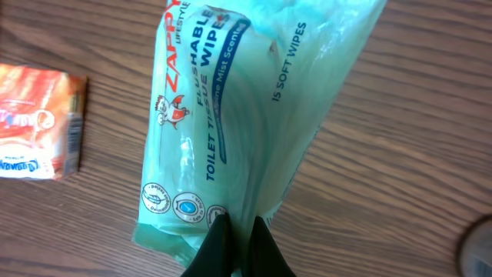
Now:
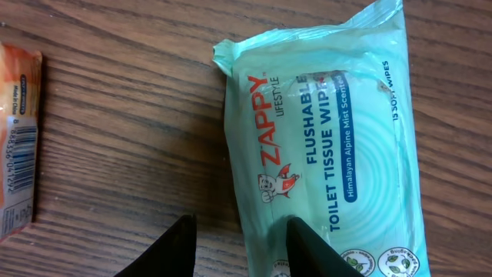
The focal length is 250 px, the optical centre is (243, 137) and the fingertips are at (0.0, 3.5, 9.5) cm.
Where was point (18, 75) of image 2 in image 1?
[75, 91]
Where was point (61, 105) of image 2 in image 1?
[95, 106]
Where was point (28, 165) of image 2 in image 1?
[76, 139]
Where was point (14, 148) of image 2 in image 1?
[71, 129]
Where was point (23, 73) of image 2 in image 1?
[77, 89]
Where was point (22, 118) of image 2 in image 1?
[75, 114]
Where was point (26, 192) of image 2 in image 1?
[75, 154]
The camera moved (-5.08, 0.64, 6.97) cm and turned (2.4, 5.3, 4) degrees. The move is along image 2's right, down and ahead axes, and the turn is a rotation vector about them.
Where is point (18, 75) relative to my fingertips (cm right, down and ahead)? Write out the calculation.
Same point in image 1: (75, 91)
Lens distortion: small
Without the rotation = (75, 91) rotated by (-2.4, -5.3, -4) degrees = (38, 112)
Shift in y = 112 - 75 = 37 px
Pixels from centre = 112 - 137 = -25 px
Depth = (focal length * move down - pixels from centre * move ahead) / shift = (250 * 0.64 - (-25) * 6.97) / 37 = (160 - (-174.25)) / 37 = 334.25 / 37 = 9.0 cm
Right of the camera: about -8.3 cm
Down from the camera: about -2.3 cm
Offset = (right, down, depth) - fingertips = (-8.3, -2.3, 9.0) - (0.0, 3.5, 9.5) = (-8.3, -5.8, -0.5) cm
Between the fingers? no
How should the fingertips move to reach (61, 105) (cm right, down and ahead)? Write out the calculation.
Same point in image 1: (95, 106)
Lens distortion: small
Without the rotation = (95, 106) rotated by (-2.4, -5.3, -4) degrees = (61, 127)
Shift in y = 127 - 105 = 22 px
Pixels from centre = 127 - 137 = -10 px
Depth = (focal length * move down - pixels from centre * move ahead) / shift = (250 * 0.64 - (-10) * 6.97) / 22 = (160 - (-69.7)) / 22 = 229.7 / 22 = 10.4 cm
Right of the camera = (x - centre x) * depth / focal length = (61 - 243) * 10.4 / 250 = -7.6 cm
Down from the camera = (y - centre y) * depth / focal length = (105 - 137) * 10.4 / 250 = -1.3 cm
Offset = (right, down, depth) - fingertips = (-7.6, -1.3, 10.4) - (0.0, 3.5, 9.5) = (-7.6, -4.8, 0.9) cm
Between the fingers? no
